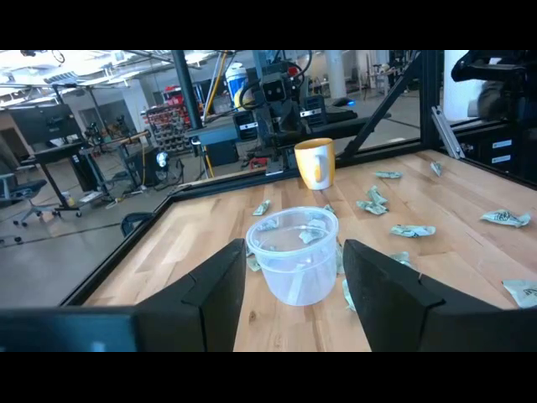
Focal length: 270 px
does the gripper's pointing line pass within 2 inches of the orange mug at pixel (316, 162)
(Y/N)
N

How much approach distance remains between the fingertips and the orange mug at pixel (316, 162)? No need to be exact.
Ignoring sideways offset, the orange mug at pixel (316, 162) is ahead of the fingertips along the tool axis by 15 inches.

